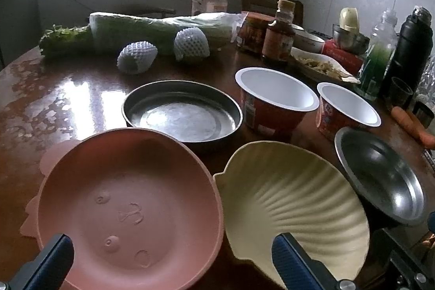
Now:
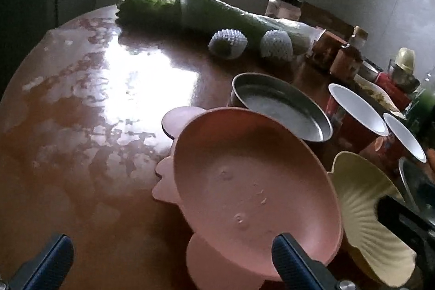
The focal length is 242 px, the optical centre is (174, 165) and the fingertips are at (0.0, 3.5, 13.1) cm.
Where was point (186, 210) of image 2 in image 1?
[42, 242]
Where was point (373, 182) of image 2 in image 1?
[301, 167]
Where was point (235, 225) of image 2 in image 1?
[105, 249]
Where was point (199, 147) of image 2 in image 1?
[79, 177]
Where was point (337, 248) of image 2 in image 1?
[208, 264]
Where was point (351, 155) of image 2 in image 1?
[262, 144]
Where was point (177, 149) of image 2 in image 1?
[47, 186]
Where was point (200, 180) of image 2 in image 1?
[76, 209]
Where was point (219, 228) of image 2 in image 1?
[87, 253]
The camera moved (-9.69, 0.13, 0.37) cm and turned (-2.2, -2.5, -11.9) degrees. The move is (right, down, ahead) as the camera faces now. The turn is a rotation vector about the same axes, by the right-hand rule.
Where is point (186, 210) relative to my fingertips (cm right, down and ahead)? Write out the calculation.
In image 1: (42, 242)
Lens distortion: too large to triangulate
Depth: about 14.3 cm
Right of the camera = (x - centre x) * depth / focal length = (186 - 174) * 14.3 / 242 = 0.7 cm
Down from the camera = (y - centre y) * depth / focal length = (210 - 165) * 14.3 / 242 = 2.7 cm
Offset = (right, down, depth) - fingertips = (0.7, 2.7, 14.3) - (0.0, 3.5, 13.1) = (0.7, -0.8, 1.2) cm
Between the fingers? maybe
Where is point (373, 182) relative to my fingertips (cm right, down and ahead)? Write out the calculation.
In image 1: (301, 167)
Lens distortion: too large to triangulate
Depth: about 21.2 cm
Right of the camera: about 23.3 cm
Down from the camera: about 1.9 cm
Offset = (right, down, depth) - fingertips = (23.3, 1.9, 21.2) - (0.0, 3.5, 13.1) = (23.3, -1.6, 8.1) cm
Between the fingers? no
